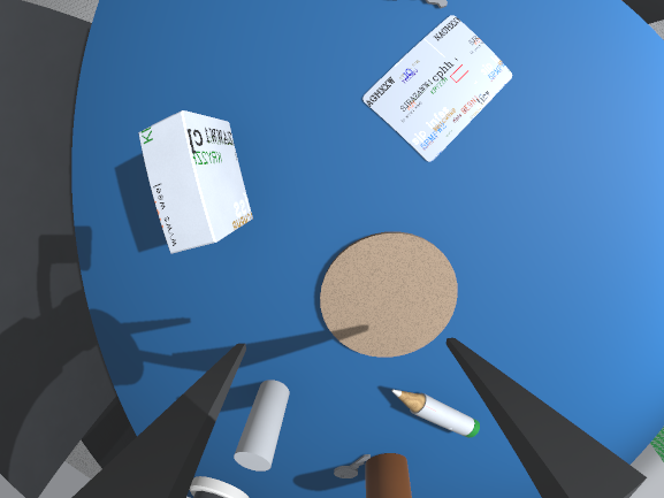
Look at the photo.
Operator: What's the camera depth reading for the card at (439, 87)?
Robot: 14.1 centimetres
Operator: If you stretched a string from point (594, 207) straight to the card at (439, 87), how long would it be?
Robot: 14.8 centimetres
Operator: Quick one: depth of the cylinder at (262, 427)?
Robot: 16.4 centimetres
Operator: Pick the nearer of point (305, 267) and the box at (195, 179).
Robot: the box at (195, 179)
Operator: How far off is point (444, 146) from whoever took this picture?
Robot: 15.1 centimetres
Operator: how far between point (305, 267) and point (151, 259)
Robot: 11.8 centimetres
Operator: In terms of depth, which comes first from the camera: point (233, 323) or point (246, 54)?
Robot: point (246, 54)
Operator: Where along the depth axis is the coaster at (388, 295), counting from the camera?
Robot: 17.7 centimetres
